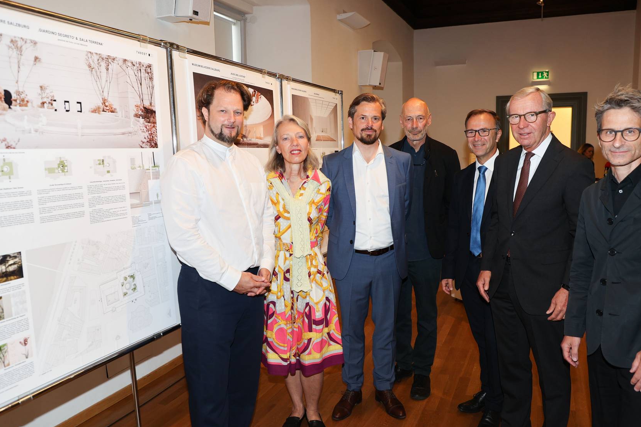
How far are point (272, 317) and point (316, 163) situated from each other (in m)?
0.91

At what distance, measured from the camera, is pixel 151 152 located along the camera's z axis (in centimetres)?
245

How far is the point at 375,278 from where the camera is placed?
2.88 metres

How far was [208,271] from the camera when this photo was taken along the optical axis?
2.13 m

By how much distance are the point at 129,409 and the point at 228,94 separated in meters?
2.23

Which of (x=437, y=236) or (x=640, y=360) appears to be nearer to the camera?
(x=640, y=360)

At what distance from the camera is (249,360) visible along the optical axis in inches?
96.6

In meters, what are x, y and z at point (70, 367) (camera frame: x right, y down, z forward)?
(-1.06, 0.66, 2.05)

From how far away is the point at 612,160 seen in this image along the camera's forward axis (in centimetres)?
170

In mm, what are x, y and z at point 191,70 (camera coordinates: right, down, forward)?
(-728, -807, 2724)

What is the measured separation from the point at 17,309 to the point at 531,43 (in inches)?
353

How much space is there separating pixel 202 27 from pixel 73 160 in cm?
193

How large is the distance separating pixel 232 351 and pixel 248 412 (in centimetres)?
37

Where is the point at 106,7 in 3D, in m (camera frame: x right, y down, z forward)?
(-1.23, -1.19, 2.80)

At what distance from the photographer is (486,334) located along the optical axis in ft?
9.08

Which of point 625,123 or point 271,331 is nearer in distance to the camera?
point 625,123

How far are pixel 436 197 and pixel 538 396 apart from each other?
5.05ft

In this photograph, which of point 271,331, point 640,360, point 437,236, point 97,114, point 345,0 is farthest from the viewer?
point 345,0

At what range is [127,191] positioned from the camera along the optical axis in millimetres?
2276

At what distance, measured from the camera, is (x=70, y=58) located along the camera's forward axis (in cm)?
203

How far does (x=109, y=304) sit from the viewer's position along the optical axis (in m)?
2.21

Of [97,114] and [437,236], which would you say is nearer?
[97,114]

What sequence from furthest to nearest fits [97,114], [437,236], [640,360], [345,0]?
1. [345,0]
2. [437,236]
3. [97,114]
4. [640,360]
